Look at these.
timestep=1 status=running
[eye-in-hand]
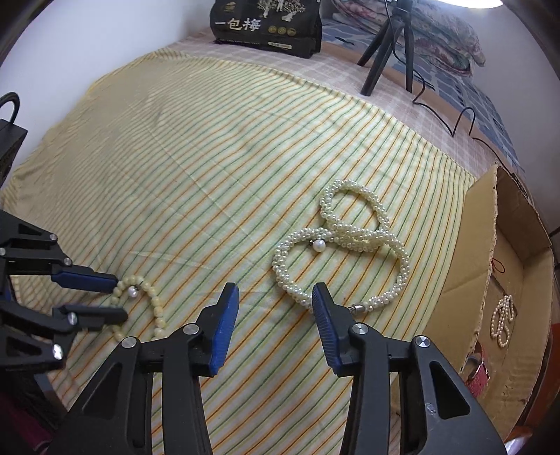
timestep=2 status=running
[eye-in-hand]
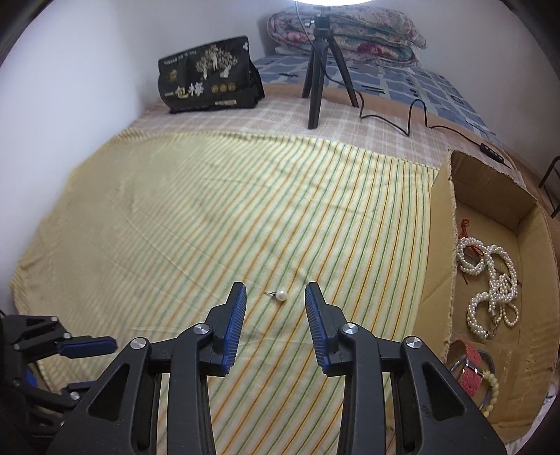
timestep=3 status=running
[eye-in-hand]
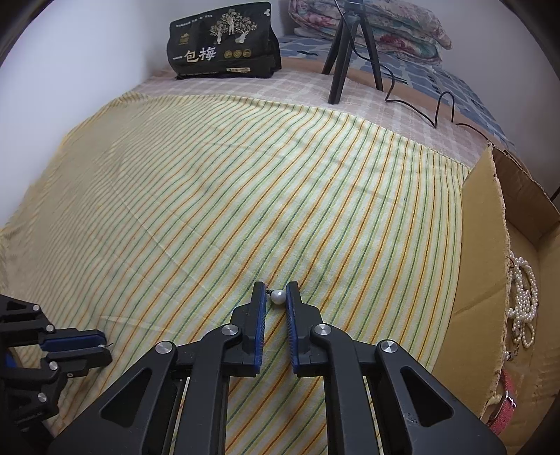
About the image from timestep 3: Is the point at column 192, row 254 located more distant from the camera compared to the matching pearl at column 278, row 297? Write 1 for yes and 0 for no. 1
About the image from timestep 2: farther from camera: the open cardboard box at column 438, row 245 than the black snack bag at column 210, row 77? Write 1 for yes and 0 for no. 0
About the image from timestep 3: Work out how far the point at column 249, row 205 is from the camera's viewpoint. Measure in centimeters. The point at column 249, row 205 appears at a camera distance of 15.6 centimeters.
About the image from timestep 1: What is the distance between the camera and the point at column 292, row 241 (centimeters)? The scene depth at the point at column 292, row 241 is 14.8 centimeters.
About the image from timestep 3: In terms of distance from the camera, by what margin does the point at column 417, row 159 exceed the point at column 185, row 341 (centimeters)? Relative to the point at column 185, row 341, the point at column 417, row 159 is further back by 7.3 centimeters.
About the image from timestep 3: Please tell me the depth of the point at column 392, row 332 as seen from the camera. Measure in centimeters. The point at column 392, row 332 is at a depth of 10.6 centimeters.
